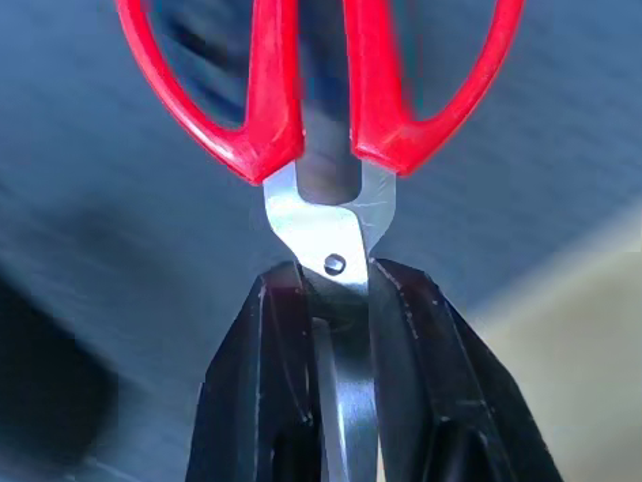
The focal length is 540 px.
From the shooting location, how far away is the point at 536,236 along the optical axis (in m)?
0.345

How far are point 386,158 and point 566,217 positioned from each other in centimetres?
28.5

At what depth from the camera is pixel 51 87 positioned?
238mm

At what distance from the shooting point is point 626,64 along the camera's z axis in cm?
29.8

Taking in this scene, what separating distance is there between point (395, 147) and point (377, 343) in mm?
34

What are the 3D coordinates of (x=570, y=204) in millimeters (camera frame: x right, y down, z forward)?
(154, -22, 339)

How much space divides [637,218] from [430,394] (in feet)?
1.001

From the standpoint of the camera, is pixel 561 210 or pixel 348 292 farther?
pixel 561 210

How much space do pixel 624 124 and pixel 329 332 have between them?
296 millimetres

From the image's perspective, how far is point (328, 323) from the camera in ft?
0.317

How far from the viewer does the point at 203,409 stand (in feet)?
0.233

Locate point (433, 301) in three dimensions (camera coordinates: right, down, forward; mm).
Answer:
(17, 9, 83)

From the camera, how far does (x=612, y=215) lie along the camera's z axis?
329mm

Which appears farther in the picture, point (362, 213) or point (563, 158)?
point (563, 158)

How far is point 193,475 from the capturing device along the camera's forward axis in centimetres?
6.3

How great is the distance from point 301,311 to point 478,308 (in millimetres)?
284

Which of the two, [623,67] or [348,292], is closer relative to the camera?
[348,292]

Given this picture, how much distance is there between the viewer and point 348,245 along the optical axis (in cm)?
9.6

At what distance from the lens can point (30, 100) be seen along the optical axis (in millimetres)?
239

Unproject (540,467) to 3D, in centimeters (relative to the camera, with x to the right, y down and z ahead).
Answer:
(2.5, 2.6, 6.3)

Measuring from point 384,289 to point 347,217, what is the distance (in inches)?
0.57
